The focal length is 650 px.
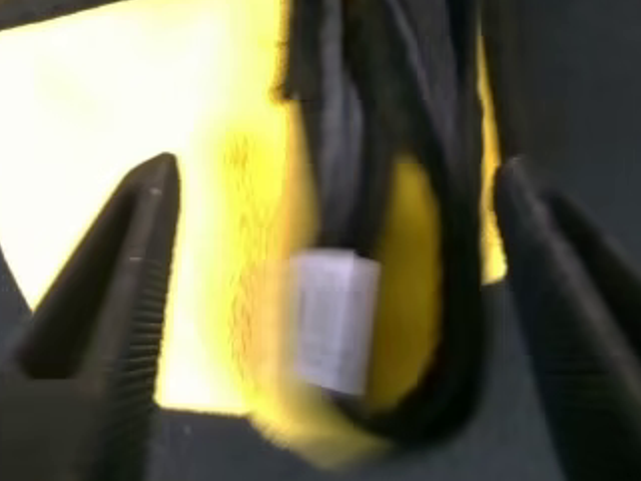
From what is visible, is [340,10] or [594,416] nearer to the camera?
[594,416]

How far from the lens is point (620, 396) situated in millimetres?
86

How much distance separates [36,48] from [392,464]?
208mm

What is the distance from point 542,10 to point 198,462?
0.208 m

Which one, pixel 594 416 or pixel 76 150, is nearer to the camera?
pixel 594 416

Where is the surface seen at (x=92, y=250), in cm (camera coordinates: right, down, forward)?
(-3.6, 0.2, 10.1)

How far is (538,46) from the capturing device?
0.210 m

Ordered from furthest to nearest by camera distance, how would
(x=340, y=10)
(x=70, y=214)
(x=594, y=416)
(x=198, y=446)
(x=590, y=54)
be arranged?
1. (x=198, y=446)
2. (x=590, y=54)
3. (x=70, y=214)
4. (x=340, y=10)
5. (x=594, y=416)

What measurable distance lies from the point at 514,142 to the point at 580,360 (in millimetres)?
138

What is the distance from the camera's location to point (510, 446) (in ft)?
0.914

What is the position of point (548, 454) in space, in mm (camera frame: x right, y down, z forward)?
(95, 90, 283)

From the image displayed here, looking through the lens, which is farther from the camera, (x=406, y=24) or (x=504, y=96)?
(x=504, y=96)

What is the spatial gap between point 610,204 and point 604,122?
3.1cm

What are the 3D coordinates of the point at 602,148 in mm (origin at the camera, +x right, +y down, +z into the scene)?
(97, -32, 228)

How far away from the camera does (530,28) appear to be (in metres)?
0.207

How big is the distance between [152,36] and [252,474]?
0.179 metres

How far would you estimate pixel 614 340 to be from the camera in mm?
93

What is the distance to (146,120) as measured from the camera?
0.174 metres

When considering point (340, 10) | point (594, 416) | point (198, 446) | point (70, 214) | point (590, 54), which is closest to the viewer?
point (594, 416)

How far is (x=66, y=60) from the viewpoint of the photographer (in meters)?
0.169

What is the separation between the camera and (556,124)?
0.222 metres

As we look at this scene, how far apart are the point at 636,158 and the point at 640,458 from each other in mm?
176

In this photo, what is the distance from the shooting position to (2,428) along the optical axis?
0.244 ft
